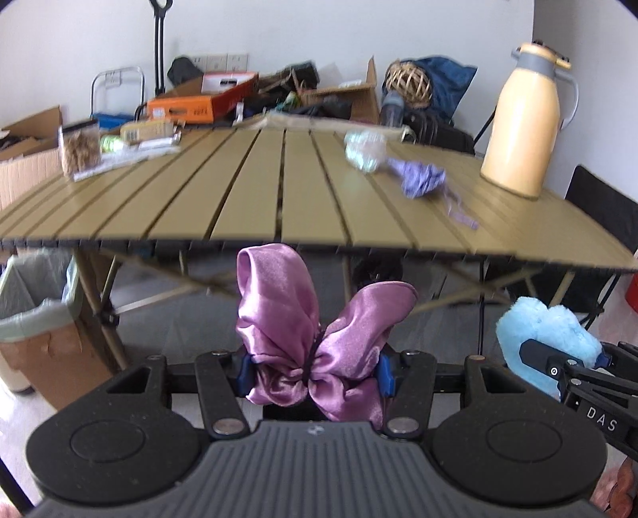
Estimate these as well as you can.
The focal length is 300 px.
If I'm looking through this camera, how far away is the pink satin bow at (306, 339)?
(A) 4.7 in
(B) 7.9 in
A
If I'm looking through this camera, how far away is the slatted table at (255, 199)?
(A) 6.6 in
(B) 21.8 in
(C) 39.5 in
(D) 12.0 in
D
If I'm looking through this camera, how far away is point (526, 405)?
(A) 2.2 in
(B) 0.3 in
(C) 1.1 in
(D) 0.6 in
A
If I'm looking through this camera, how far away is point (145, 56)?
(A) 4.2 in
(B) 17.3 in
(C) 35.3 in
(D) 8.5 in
C
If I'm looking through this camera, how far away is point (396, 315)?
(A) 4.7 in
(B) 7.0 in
A
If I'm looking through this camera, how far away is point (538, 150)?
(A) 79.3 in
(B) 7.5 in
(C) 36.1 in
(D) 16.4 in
D
